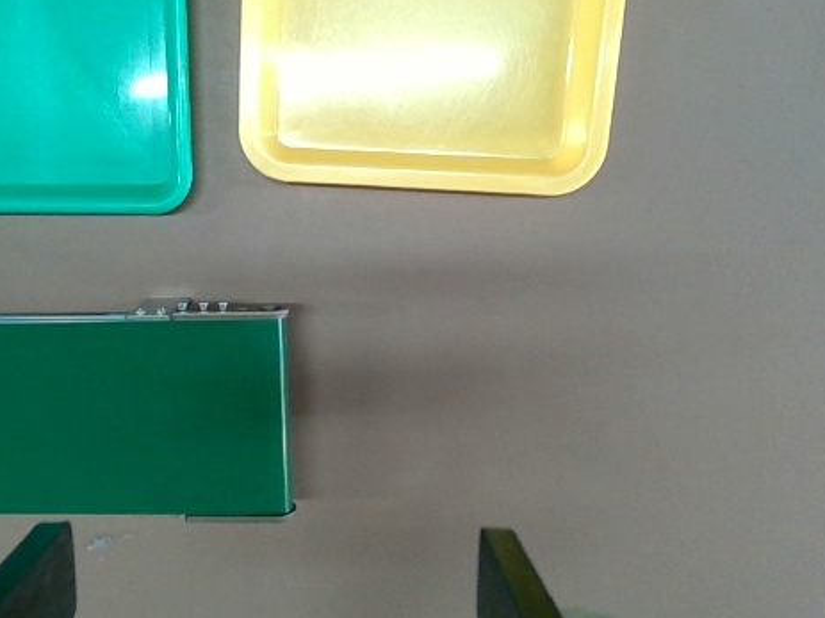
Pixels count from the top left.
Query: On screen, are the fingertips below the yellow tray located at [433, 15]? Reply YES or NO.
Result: YES
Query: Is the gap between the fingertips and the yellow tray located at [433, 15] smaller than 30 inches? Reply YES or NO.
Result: YES
